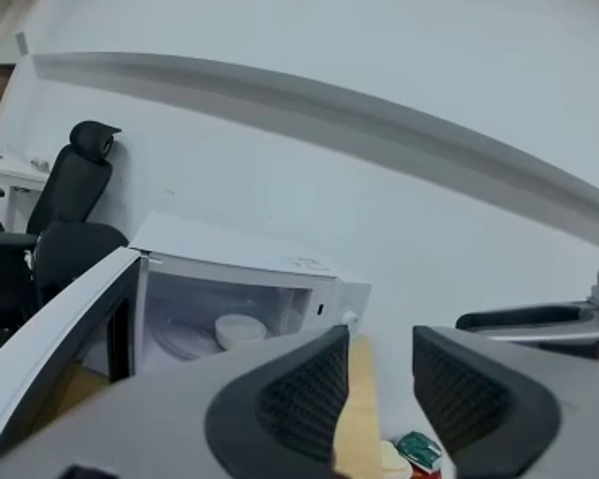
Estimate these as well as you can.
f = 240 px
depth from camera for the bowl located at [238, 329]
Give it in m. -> 0.515 meters
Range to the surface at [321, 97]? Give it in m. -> 0.787 meters
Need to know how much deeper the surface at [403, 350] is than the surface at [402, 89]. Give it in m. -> 0.217 meters
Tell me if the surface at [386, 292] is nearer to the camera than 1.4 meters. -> yes
